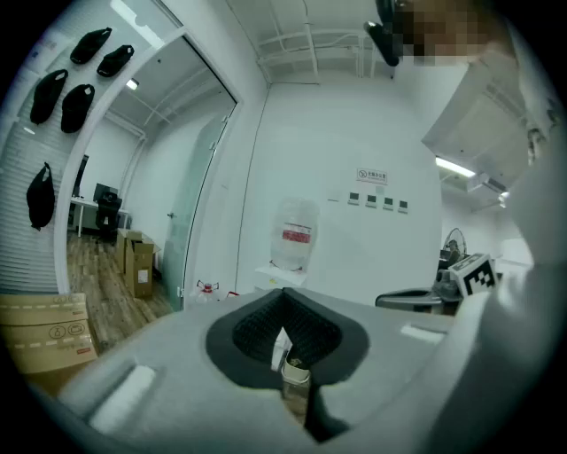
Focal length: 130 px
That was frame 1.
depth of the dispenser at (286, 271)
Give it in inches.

approx. 32.3 in

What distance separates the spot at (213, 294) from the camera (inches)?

approx. 40.1 in

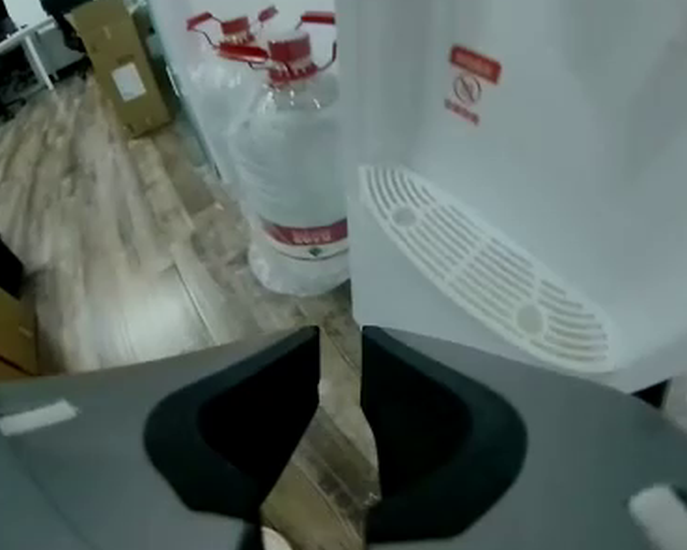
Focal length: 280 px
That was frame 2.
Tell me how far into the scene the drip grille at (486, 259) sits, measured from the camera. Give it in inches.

approx. 7.4 in

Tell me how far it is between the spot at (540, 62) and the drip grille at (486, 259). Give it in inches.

approx. 5.1 in

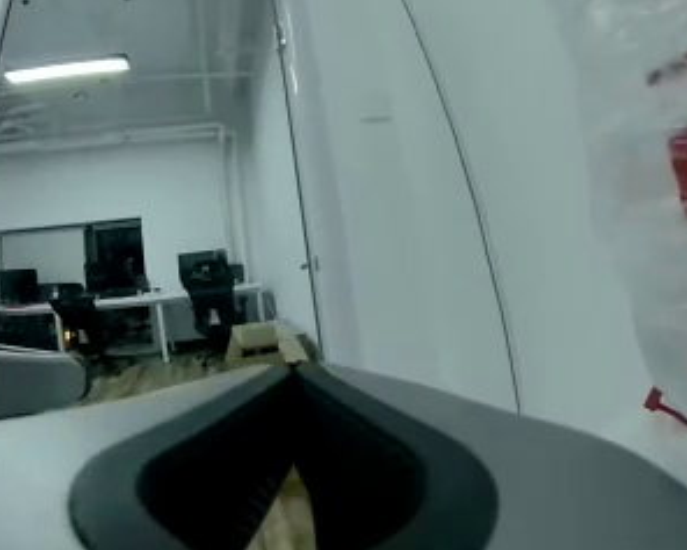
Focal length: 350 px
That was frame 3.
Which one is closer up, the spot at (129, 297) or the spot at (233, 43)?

the spot at (233, 43)

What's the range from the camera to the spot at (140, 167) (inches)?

approx. 150.3 in

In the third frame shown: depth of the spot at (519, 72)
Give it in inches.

approx. 20.8 in

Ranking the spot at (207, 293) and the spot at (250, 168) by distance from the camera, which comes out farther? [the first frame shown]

the spot at (250, 168)

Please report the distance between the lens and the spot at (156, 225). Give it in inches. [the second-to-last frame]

approx. 32.5 in

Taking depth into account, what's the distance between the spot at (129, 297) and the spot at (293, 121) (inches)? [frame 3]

approx. 149.6 in

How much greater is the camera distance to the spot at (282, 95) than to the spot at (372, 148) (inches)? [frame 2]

approx. 4.0 in

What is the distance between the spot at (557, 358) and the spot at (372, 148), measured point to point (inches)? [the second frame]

approx. 8.1 in

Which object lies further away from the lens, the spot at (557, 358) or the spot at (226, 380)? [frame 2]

the spot at (557, 358)

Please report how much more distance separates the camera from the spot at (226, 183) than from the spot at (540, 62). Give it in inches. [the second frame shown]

approx. 31.5 in

